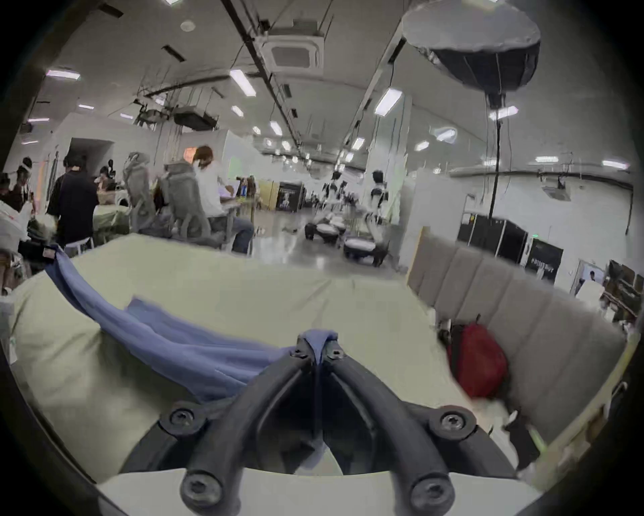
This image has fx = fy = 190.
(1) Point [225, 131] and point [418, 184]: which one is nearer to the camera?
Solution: point [418, 184]
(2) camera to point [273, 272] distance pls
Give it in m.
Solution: 0.92
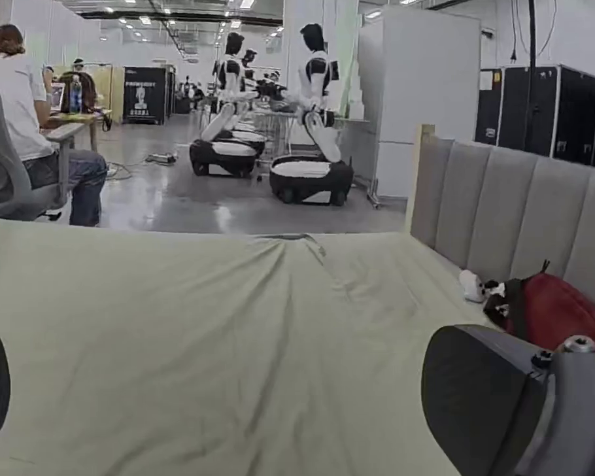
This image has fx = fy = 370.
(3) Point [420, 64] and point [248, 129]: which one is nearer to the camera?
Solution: point [420, 64]
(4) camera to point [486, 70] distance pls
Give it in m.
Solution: 4.16
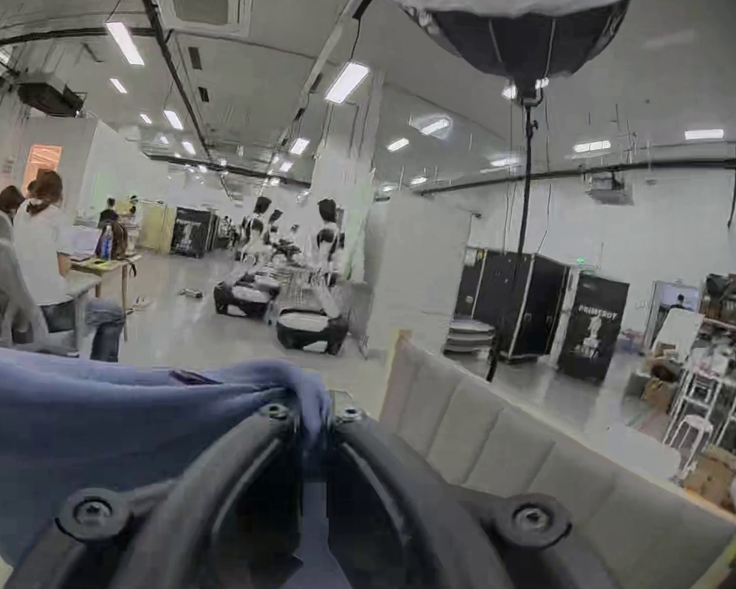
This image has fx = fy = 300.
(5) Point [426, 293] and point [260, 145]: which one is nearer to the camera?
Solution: point [426, 293]
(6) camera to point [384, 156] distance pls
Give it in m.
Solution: 6.60
